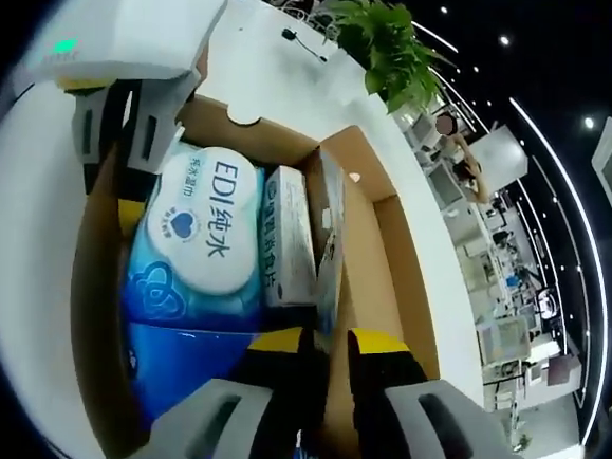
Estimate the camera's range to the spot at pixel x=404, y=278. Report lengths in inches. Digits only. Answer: 9.9
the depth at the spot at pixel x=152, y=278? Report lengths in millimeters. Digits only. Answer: 101
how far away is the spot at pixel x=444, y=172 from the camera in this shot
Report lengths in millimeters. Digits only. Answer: 1669
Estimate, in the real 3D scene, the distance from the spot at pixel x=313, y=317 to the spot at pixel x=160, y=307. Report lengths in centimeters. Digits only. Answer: 10.0
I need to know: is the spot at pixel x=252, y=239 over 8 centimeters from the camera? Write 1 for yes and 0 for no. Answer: 1
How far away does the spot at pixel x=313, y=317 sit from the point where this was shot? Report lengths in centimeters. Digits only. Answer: 14.7
